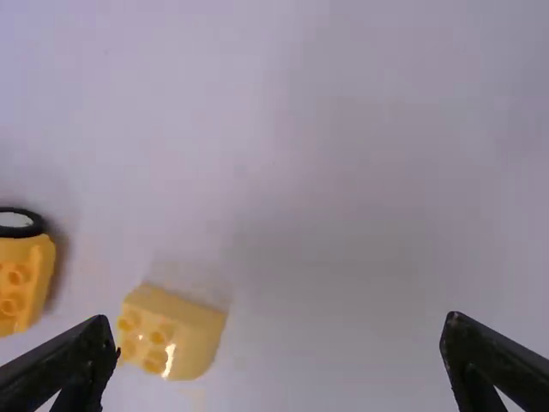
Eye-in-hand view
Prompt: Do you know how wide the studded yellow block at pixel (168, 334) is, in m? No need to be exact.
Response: Probably around 0.05 metres.

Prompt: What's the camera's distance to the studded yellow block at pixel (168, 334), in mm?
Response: 152 millimetres or so.

